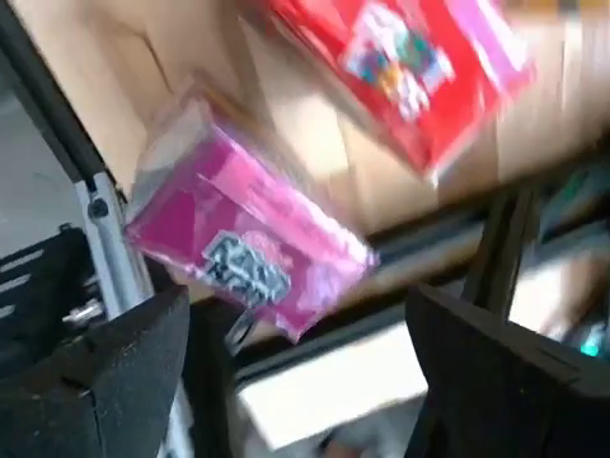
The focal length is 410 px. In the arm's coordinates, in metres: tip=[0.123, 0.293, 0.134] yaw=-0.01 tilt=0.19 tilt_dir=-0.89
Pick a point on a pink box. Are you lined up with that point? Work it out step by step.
Pink box: at (244, 248)
Where the gripper would land: (296, 265)
Offset right in the image ≈ -0.015 m
Offset up in the image ≈ 0.007 m
Image right, in the arm's axes = (cos(yaw), sin(yaw)) = (cos(-0.01), sin(-0.01)) = (1.000, -0.010)
Image up, in the arm's axes = (-sin(yaw), cos(yaw)) = (0.010, 1.000)
Move = offset right × image right + offset up × image up = -0.015 × (1.000, -0.010) + 0.007 × (0.010, 1.000) = (-0.015, 0.007) m
New position = tip + move = (0.123, 0.293) + (-0.015, 0.007) = (0.108, 0.300) m
Length of the move = √((-0.015)² + 0.007²) = 0.017 m
Lined up (within 0.02 m)? 0.017 < 0.02, so yes
